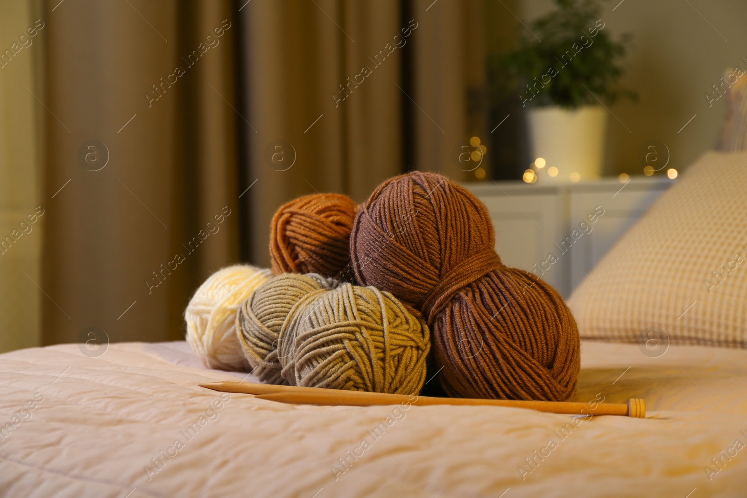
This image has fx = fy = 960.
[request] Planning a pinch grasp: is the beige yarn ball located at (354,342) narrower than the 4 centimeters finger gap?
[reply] No
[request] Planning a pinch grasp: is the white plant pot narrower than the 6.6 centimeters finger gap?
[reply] No
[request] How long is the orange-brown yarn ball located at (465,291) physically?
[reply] Best guess, 22.0 centimeters.
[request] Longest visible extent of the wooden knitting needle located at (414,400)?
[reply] Roughly 32.6 centimeters at its longest.
